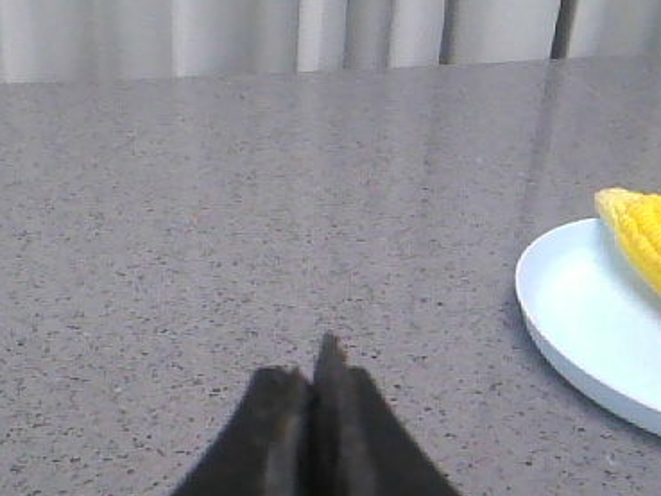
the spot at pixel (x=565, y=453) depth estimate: 35.3 cm
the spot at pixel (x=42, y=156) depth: 57.3 cm
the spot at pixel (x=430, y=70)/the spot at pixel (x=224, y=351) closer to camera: The spot at pixel (x=224, y=351)
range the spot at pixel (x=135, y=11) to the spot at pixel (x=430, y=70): 25.7 cm
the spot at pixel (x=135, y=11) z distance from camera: 70.1 cm
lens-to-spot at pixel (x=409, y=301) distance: 44.2 cm
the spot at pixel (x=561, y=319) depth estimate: 42.9 cm
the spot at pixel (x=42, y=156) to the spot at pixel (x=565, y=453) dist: 38.5 cm
